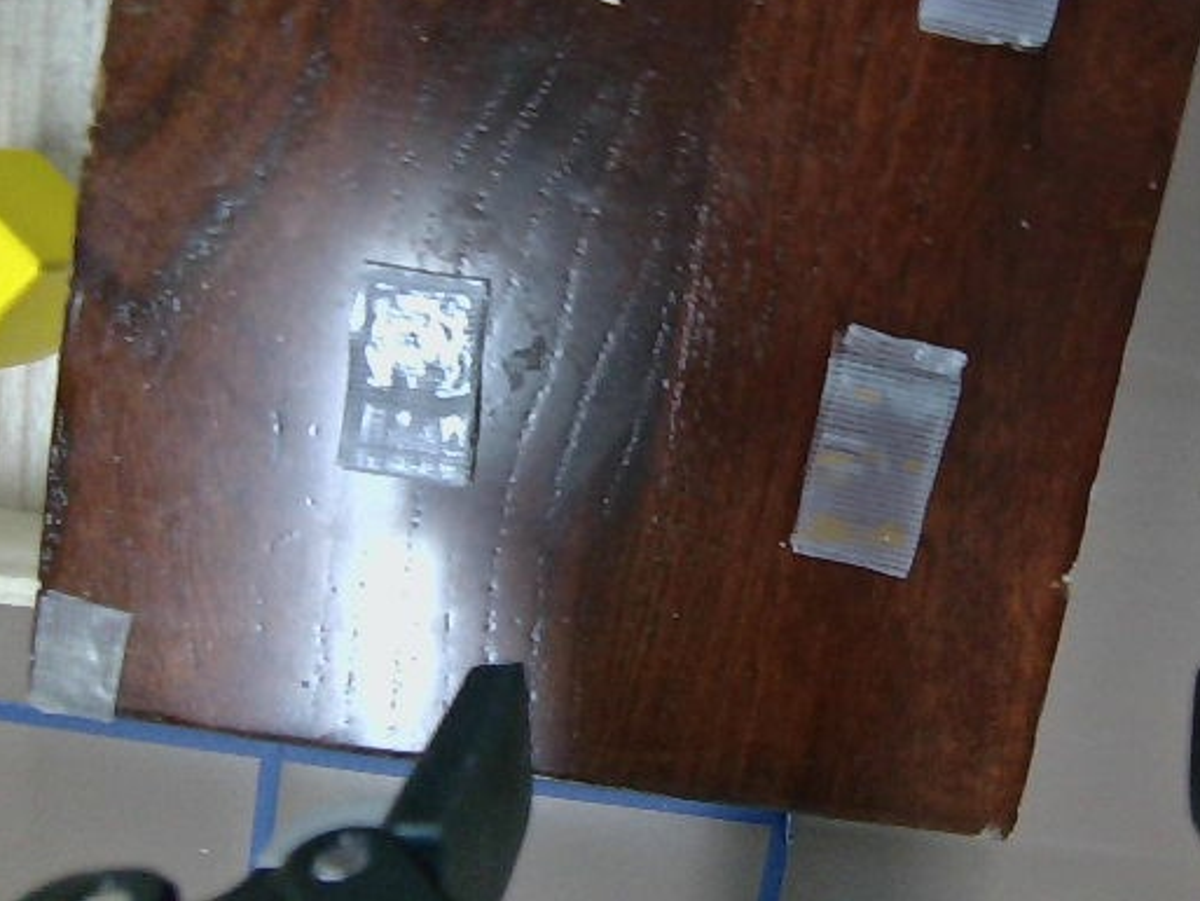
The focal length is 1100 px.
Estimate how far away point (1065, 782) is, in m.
0.498
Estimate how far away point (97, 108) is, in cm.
25.2
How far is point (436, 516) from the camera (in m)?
0.270
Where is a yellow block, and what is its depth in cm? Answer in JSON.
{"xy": [31, 195], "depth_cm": 31.6}
